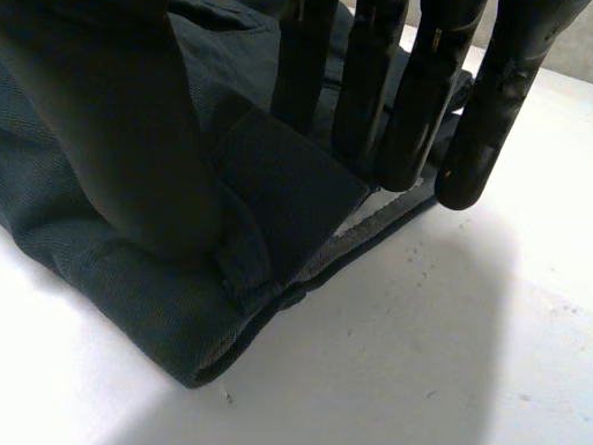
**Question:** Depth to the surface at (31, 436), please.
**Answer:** ~9.6 centimeters

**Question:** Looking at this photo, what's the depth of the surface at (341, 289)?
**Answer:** ~13.9 centimeters

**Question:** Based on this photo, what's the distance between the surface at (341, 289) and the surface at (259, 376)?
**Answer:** ~3.9 centimeters

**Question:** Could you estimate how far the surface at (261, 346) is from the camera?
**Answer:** ~12.0 centimeters

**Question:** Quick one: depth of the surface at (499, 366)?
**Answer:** ~12.6 centimeters

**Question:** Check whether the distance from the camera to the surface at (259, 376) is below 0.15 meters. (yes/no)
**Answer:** yes

